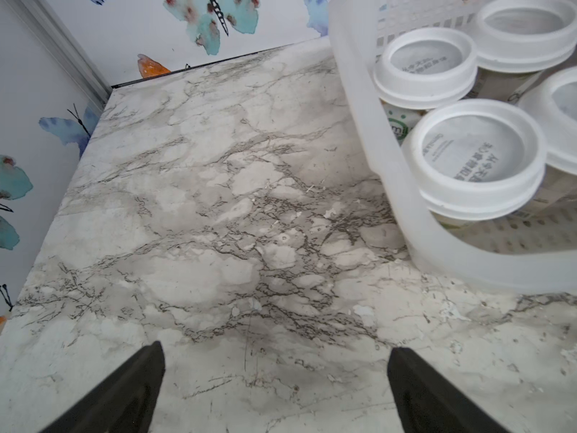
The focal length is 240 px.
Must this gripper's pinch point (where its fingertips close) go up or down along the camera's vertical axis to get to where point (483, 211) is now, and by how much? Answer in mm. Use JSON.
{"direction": "up", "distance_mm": 54}

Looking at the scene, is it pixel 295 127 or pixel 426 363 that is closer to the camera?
pixel 426 363

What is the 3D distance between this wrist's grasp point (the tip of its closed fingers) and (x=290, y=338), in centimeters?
10.0

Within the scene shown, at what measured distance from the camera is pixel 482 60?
187 millimetres

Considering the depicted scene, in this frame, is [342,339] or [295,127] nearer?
[342,339]

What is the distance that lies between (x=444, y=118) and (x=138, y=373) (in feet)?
0.643

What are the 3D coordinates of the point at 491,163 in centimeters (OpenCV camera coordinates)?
(10.9, -2.7, 13.9)

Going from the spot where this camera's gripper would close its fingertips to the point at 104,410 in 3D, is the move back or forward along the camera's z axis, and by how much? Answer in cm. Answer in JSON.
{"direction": "back", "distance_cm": 3.2}

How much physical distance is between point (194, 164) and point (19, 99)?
0.282 m

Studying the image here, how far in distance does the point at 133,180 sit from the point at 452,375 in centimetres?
36.4

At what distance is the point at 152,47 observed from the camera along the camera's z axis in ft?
1.358

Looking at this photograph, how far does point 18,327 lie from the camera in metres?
0.224

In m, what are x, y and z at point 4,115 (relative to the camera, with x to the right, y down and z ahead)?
(-0.381, -0.127, 0.304)

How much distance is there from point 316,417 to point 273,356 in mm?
45

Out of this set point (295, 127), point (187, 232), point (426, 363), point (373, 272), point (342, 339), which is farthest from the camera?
point (295, 127)

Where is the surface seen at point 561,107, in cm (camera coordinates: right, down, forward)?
(16.5, -6.2, 15.9)

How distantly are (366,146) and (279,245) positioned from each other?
0.123 meters

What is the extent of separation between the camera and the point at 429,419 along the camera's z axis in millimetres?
75

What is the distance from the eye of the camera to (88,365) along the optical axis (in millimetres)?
197

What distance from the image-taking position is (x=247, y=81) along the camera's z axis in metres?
0.369

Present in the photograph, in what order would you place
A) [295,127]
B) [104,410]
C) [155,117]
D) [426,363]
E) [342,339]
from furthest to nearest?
1. [155,117]
2. [295,127]
3. [342,339]
4. [426,363]
5. [104,410]

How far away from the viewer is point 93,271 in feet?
0.793

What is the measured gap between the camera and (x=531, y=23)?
194 mm

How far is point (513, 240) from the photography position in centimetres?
19.7

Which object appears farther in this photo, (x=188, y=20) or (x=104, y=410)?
(x=188, y=20)

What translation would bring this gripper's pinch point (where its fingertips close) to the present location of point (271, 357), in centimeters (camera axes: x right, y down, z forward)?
(-0.8, 4.8, 8.8)

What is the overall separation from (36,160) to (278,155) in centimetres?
36.4
